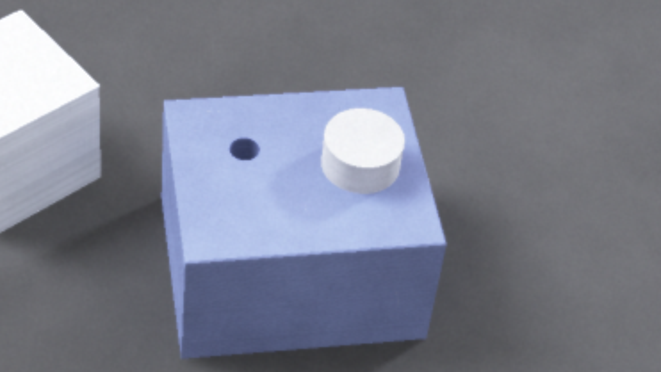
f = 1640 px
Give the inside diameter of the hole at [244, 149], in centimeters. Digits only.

0.9

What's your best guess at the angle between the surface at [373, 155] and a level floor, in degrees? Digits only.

1

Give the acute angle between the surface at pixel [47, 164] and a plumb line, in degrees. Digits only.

0

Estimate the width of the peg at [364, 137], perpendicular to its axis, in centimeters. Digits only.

2.4

